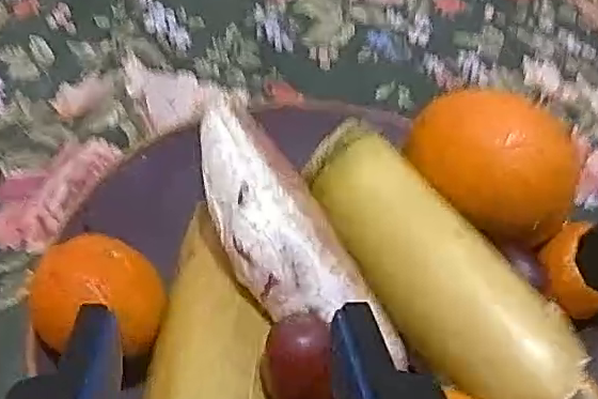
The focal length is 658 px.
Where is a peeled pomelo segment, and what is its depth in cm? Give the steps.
Location: (282, 215)
Endpoints: (238, 280), (328, 223)
Span in pixels = √((328 - 238)² + (280 - 223)²) = 107 px
Physical span ≈ 2.8 cm
Depth = focal length · physical span / span in pixels = 658 · 2.8 / 107 = 17.2 cm
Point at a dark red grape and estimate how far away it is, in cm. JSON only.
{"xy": [300, 350], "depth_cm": 14.7}
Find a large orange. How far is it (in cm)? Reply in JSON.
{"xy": [494, 168], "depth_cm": 19.2}
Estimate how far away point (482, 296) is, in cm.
16.6
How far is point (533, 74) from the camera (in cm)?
33.9
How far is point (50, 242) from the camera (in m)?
0.209
